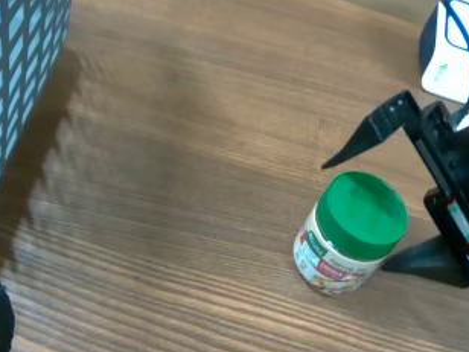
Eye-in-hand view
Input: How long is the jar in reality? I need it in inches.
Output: around 4.0 inches
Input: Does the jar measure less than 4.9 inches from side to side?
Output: yep
